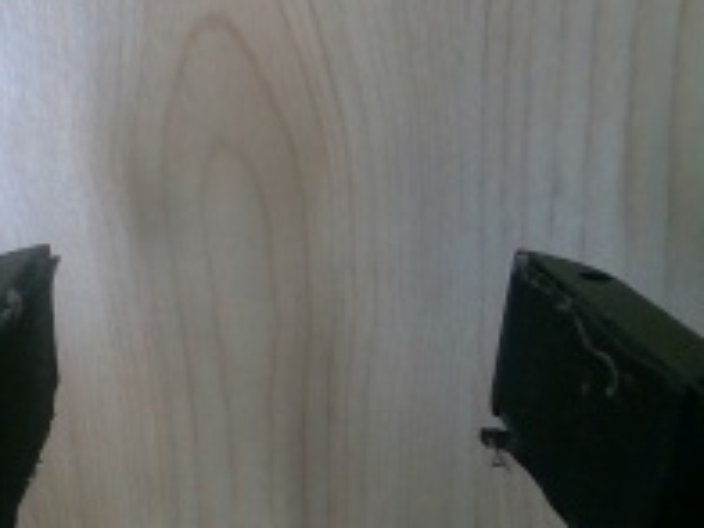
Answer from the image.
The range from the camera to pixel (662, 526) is 8 cm.
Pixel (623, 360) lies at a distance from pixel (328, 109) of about 7 cm.
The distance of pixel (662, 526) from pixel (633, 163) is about 9 cm.
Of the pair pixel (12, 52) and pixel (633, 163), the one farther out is pixel (633, 163).
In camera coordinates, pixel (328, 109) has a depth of 14 cm.
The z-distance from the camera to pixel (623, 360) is 8 cm.
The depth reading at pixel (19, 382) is 8 cm.
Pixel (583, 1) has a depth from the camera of 14 cm.
